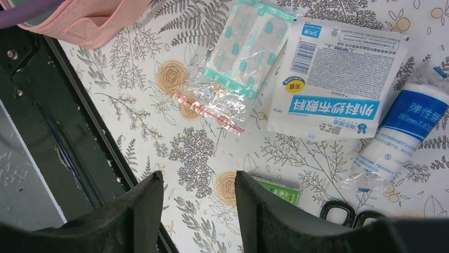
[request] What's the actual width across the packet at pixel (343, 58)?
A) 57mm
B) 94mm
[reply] B
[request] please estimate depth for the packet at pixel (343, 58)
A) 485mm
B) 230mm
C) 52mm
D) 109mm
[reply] B
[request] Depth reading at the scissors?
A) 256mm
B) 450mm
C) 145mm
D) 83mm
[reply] A
